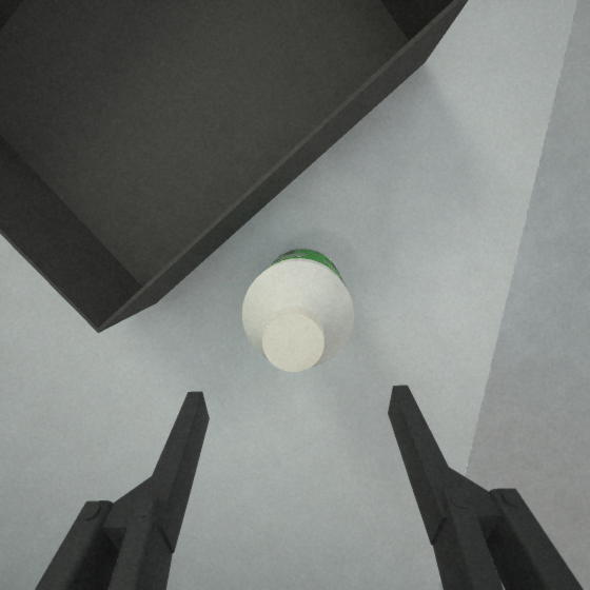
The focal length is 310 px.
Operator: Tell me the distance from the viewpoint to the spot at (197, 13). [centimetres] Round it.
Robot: Around 24 cm.
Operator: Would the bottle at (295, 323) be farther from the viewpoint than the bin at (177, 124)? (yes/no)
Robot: No.
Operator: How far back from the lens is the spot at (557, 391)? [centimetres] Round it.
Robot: The depth is 127 cm.
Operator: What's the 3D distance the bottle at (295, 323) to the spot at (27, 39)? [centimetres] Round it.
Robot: About 33 cm apart.
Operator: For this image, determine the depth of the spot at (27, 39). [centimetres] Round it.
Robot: Estimated at 25 cm.
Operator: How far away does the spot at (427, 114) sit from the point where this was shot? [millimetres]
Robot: The depth is 252 mm.
